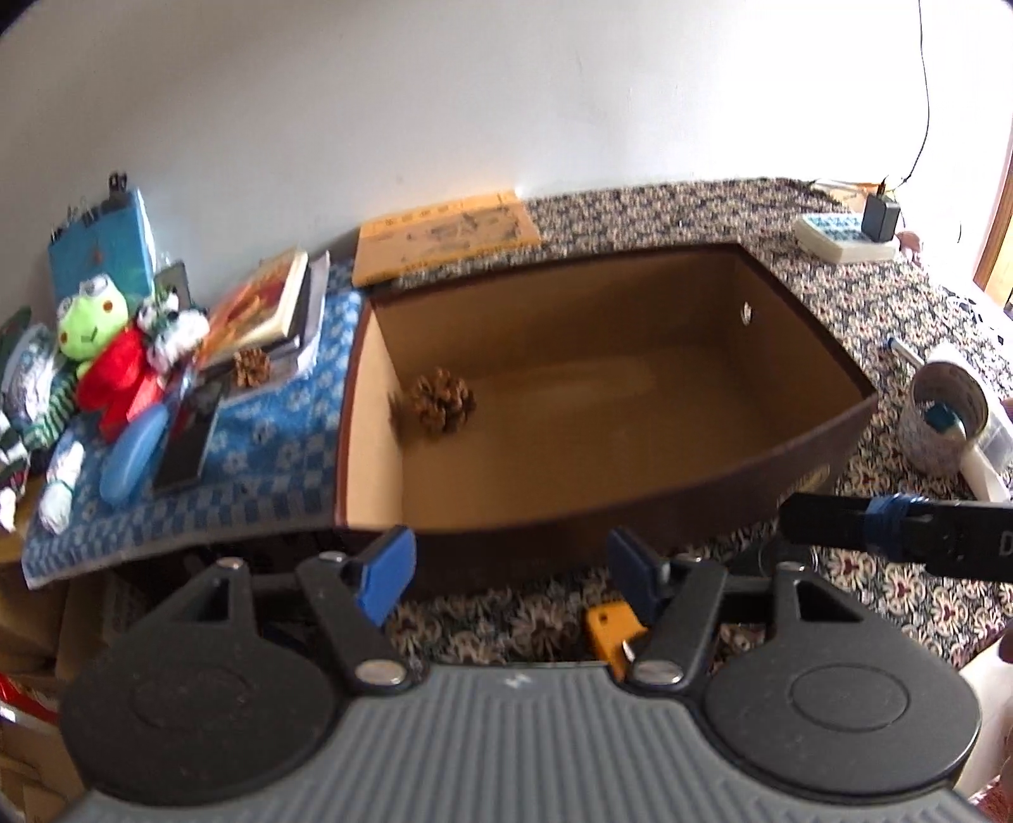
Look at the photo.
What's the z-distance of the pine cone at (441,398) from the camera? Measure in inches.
Its depth is about 14.4 in.
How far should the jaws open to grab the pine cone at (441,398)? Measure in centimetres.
My estimate is 4.7 cm.
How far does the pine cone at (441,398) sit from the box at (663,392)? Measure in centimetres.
Close to 18.7 cm.
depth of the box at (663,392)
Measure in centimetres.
The box at (663,392) sits about 39.5 cm away.
